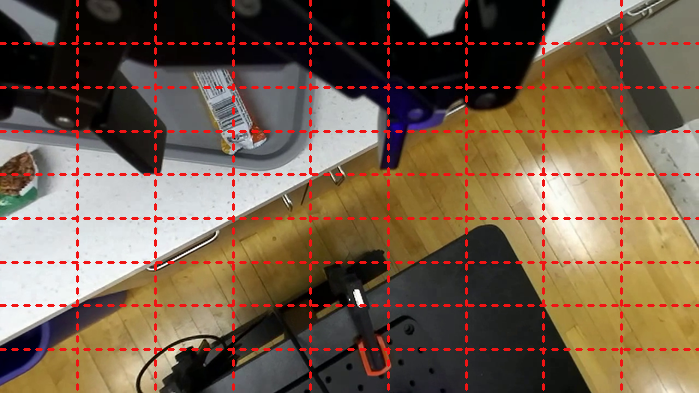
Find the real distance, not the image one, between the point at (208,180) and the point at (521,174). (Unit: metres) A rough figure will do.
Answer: Approximately 1.3 meters.
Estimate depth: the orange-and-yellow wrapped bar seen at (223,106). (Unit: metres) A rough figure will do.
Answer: Approximately 0.4 meters.
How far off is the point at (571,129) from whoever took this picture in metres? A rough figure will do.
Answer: Approximately 1.5 meters.
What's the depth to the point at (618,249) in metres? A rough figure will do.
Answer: Approximately 1.5 meters.
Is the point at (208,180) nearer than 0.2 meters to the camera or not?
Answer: No.
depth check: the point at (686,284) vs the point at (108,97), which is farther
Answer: The point at (686,284).
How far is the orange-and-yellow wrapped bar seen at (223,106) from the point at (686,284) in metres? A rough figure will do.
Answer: Approximately 1.8 meters.
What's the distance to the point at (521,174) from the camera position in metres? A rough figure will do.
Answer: Approximately 1.4 meters.
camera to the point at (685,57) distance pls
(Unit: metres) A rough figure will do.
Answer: Approximately 1.3 meters.
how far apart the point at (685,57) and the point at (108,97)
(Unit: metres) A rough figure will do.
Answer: Approximately 1.7 meters.
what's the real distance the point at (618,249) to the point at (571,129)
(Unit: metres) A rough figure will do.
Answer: Approximately 0.5 meters.
